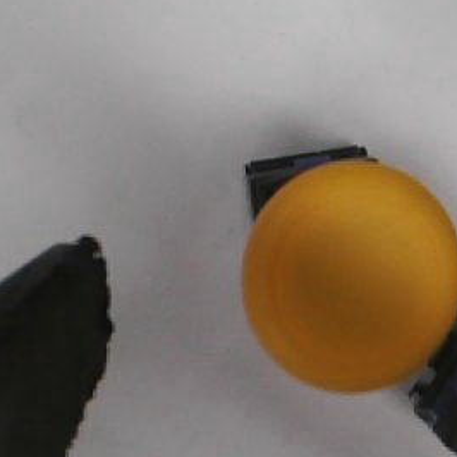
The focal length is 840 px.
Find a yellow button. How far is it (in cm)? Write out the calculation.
Pixel: (351, 262)
Opposite edges: (317, 385), (389, 169)
Apparent span = √((389 − 317)² + (385 − 169)²) = 228 px
Physical span ≈ 3.8 cm
Distance = focal length × physical span ÷ apparent span = 840 × 3.8 ÷ 228 = 14.0 cm
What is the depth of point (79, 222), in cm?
20.7
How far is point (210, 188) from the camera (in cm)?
21.3
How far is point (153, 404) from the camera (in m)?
0.208
